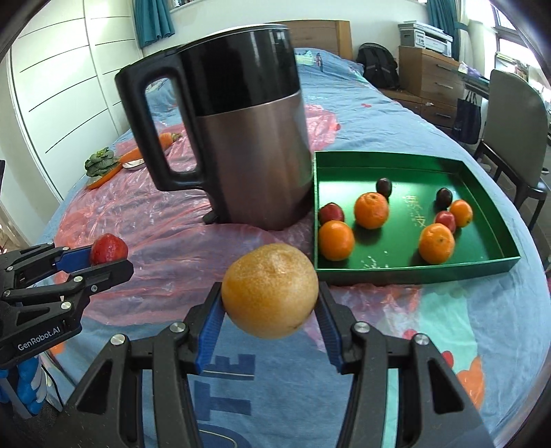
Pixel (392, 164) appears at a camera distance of 303 millimeters.
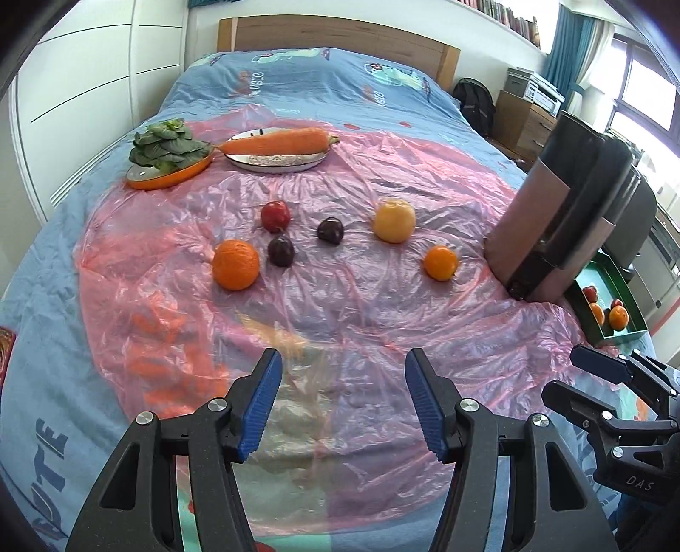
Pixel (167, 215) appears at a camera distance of 253 millimeters.
